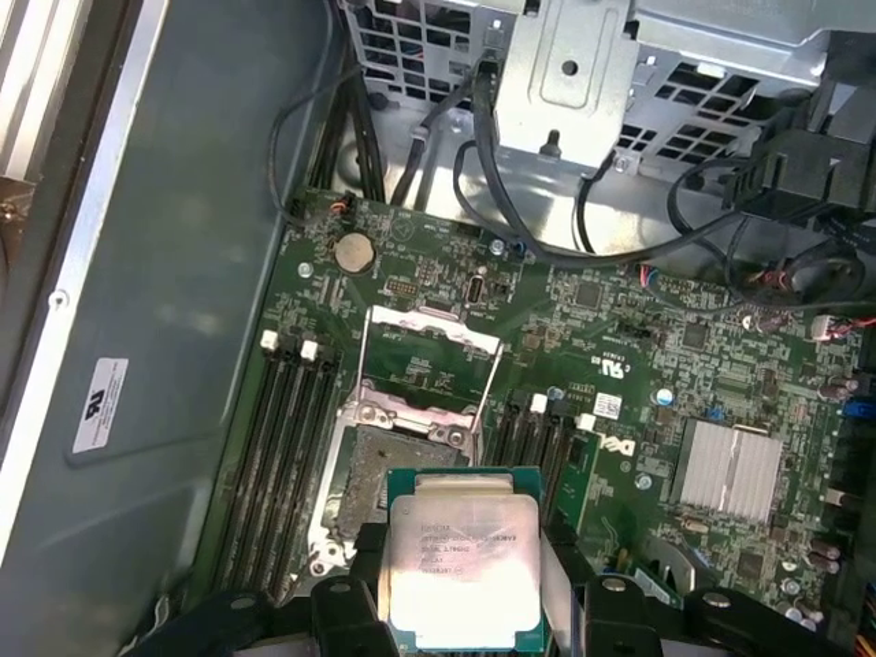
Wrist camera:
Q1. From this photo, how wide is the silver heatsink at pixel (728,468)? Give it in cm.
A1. About 4.6 cm.

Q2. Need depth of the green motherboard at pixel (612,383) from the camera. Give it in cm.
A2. About 27.8 cm.

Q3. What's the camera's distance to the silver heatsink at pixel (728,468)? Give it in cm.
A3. About 26.4 cm.

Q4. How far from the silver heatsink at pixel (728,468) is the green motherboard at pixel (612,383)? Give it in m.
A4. About 0.068 m.

